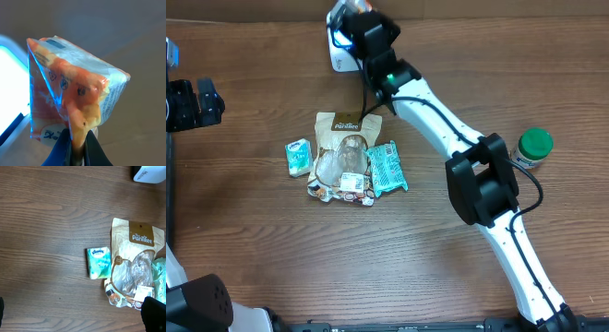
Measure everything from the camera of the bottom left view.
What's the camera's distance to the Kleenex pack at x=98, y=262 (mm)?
360
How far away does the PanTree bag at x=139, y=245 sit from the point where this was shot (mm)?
376
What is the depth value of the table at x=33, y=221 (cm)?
37.0
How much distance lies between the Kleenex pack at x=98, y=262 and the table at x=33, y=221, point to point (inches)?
7.4
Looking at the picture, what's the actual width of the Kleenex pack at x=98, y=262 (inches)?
2.2
